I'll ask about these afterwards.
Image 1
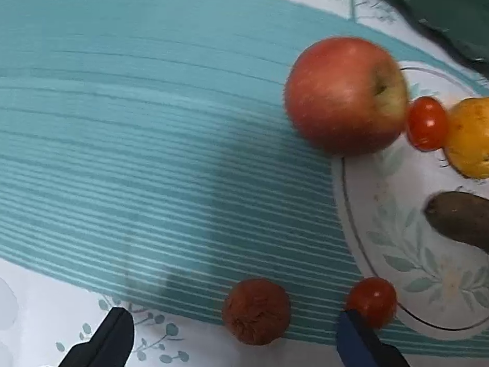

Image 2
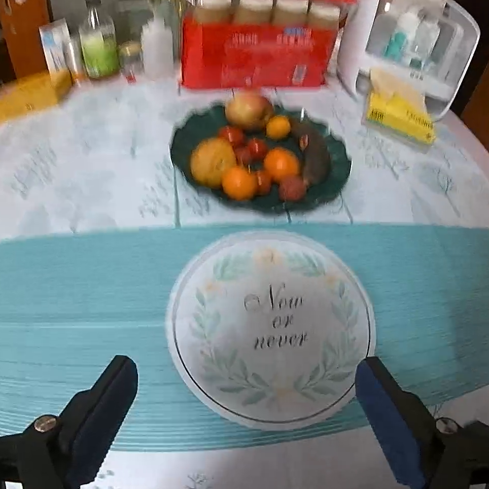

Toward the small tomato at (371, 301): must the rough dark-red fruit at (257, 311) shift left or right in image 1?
right
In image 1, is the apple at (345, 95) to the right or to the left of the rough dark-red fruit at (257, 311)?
right
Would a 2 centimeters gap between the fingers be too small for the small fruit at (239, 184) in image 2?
yes
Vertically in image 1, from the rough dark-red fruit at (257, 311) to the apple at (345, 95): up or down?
up
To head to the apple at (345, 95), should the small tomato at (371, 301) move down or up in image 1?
up
